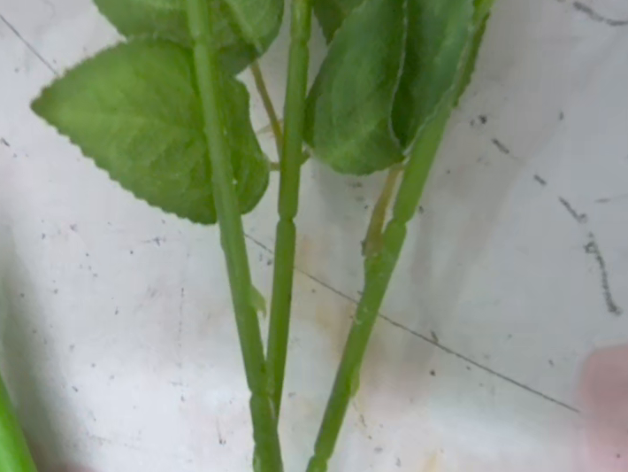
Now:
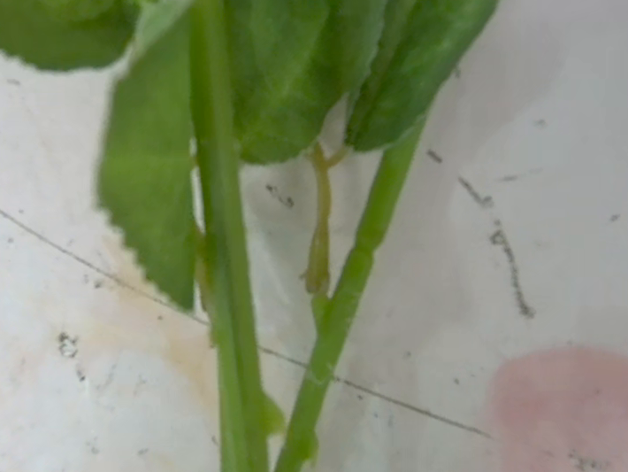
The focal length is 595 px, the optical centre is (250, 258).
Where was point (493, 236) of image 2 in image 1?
[587, 246]
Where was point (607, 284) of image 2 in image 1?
out of view
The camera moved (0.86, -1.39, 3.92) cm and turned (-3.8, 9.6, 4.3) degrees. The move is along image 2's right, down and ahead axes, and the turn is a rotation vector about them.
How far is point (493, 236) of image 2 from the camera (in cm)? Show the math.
Same point in image 1: (587, 246)
Lens distortion: small
Without the rotation = (587, 246) rotated by (3.8, -9.6, -4.3) degrees = (464, 189)
Shift in y = 189 - 236 = -47 px
Pixels from centre = 189 - 258 = -69 px
Depth = (focal length * move down - pixels from centre * move ahead) / shift = (595 * (-1.39) - (-69) * 3.92) / (-47) = (-827.05 - (-270.48)) / (-47) = -556.57 / (-47) = 11.8 cm
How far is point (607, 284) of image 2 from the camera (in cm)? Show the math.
Same point in image 1: out of view, so can't triangulate
Depth by eye ≈ 11.6 cm
